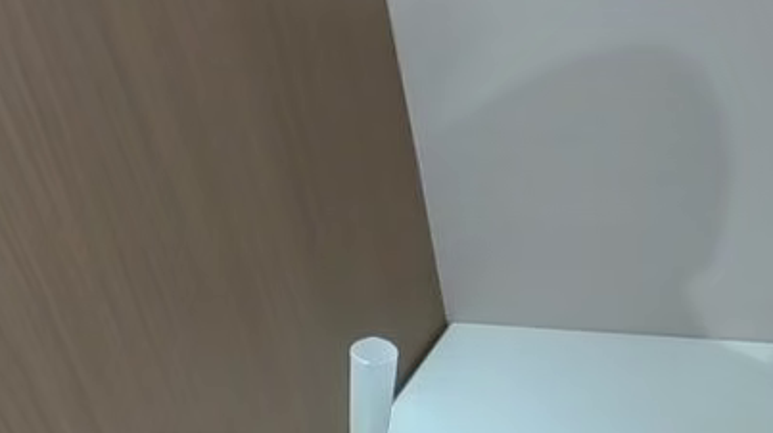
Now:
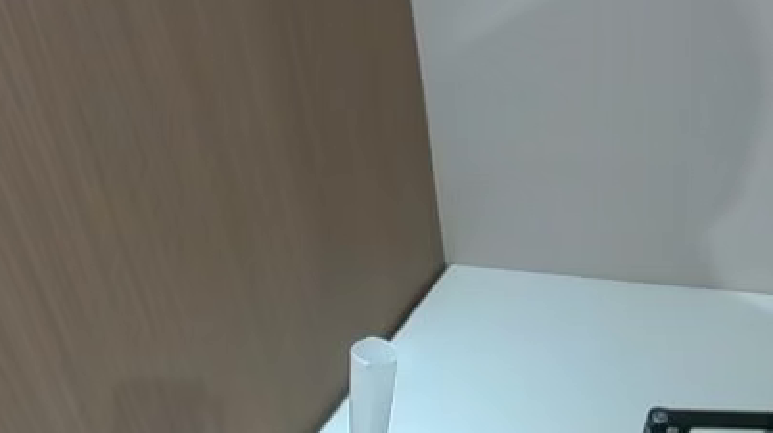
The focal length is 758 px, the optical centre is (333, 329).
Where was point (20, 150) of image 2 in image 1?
[54, 241]
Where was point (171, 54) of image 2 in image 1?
[185, 148]
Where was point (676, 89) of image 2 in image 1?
[648, 157]
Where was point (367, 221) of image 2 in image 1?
[369, 283]
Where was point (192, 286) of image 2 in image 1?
[206, 352]
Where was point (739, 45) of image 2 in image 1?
[702, 117]
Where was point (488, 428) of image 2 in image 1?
out of view
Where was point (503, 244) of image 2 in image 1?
[500, 300]
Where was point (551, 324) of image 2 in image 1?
[546, 375]
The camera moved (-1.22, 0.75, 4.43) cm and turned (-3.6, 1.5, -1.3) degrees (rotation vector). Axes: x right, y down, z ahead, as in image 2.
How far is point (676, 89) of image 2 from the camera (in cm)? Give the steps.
Same point in image 1: (648, 157)
Lens distortion: small
Corrected for the turn = (648, 157) rotated by (3.6, -1.5, 1.3) degrees = (634, 115)
Shift in x = 634 - 676 = -42 px
Pixels from centre = 634 - 333 = 301 px
Depth = (focal length × move right - pixels from centre × move ahead) / shift = (758 × (-1.22) - 301 × 4.43) / (-42) = (-924.76 - 1333.43) / (-42) = -2258.19 / (-42) = 53.8 cm
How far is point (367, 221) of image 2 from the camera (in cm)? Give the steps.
Same point in image 1: (369, 283)
Lens distortion: small
Corrected for the turn = (369, 283) rotated by (3.6, -1.5, 1.3) degrees = (351, 236)
Shift in x = 351 - 367 = -16 px
Pixels from centre = 351 - 333 = 18 px
Depth = (focal length × move right - pixels from centre × move ahead) / shift = (758 × (-1.22) - 18 × 4.43) / (-16) = (-924.76 - 79.74) / (-16) = -1004.5 / (-16) = 62.8 cm
